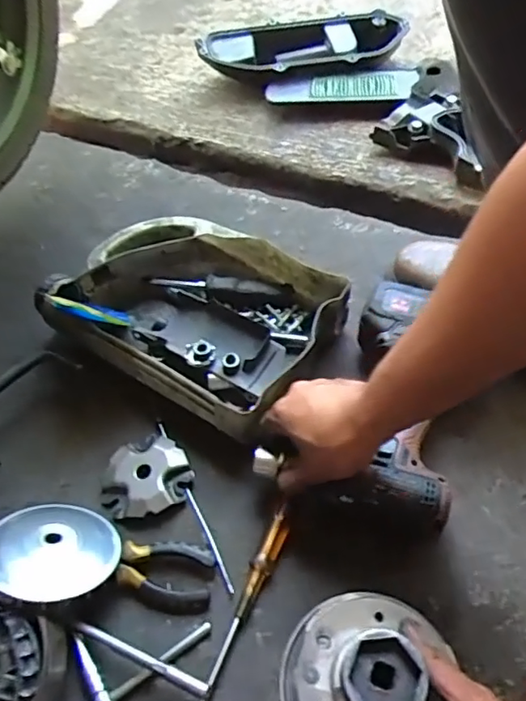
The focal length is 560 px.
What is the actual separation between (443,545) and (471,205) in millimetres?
519

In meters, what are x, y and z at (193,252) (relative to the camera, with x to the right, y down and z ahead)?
(-0.086, -0.123, 0.701)

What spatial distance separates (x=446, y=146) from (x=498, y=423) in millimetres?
485

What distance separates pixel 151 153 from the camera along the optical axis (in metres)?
1.052

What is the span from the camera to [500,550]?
516 mm

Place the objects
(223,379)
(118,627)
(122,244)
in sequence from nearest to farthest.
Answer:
(118,627) → (223,379) → (122,244)

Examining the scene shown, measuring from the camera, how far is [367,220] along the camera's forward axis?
0.780 m

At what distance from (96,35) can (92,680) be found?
4.027ft

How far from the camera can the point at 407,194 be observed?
2.817 feet

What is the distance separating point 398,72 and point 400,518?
81.2 cm

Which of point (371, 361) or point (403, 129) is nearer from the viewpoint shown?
point (371, 361)

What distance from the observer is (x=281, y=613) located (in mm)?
495

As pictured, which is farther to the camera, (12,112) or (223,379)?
(12,112)

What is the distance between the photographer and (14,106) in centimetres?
71.6

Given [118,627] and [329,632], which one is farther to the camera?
[118,627]

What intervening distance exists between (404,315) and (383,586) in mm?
262

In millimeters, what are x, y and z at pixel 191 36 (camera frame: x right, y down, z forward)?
(-153, -668, 1197)

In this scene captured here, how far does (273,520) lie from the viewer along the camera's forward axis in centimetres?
54.2

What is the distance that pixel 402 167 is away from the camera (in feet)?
2.876

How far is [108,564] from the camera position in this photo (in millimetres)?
495

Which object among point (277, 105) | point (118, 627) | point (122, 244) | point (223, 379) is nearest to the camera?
point (118, 627)

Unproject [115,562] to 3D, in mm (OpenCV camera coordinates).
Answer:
(-132, 189, 501)

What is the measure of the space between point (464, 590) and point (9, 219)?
2.446 feet
